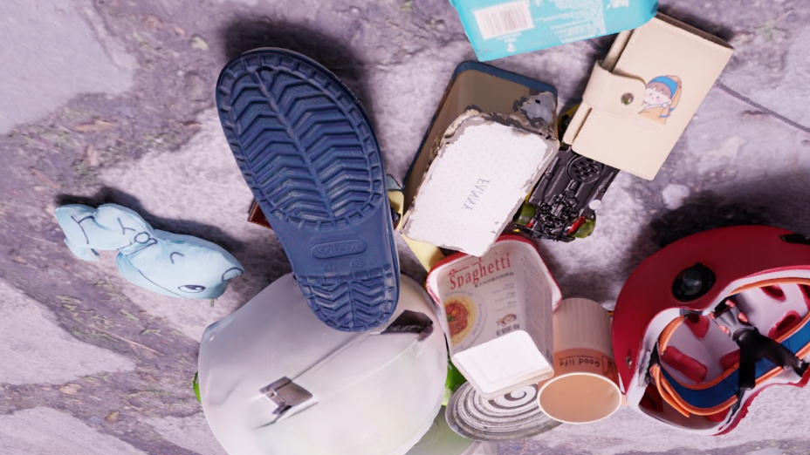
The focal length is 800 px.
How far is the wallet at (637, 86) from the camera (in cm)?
58.5
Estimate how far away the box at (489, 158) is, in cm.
65.7
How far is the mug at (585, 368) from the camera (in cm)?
82.9
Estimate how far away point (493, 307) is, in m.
0.714
